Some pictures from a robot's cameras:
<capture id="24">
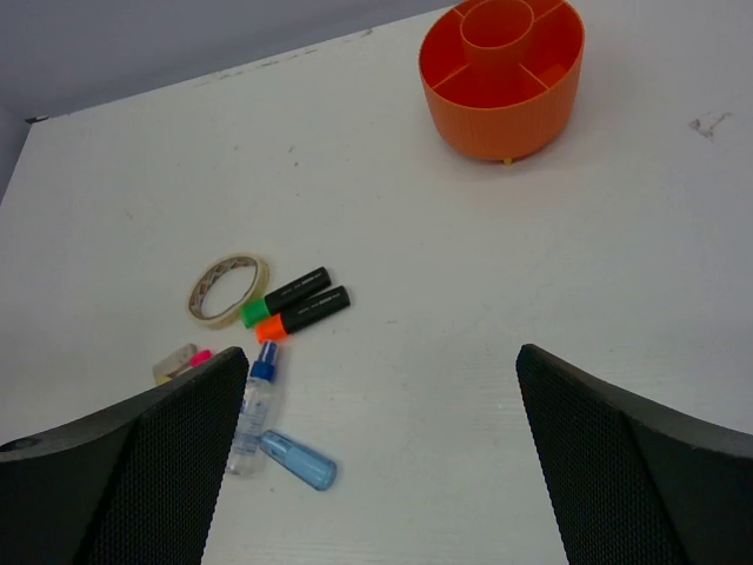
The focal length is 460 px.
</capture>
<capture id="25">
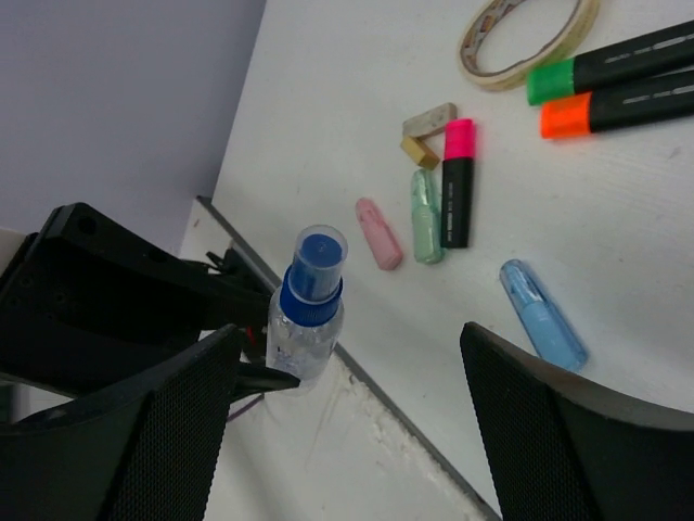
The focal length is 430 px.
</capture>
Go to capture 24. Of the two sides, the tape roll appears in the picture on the left.
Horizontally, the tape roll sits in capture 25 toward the right.
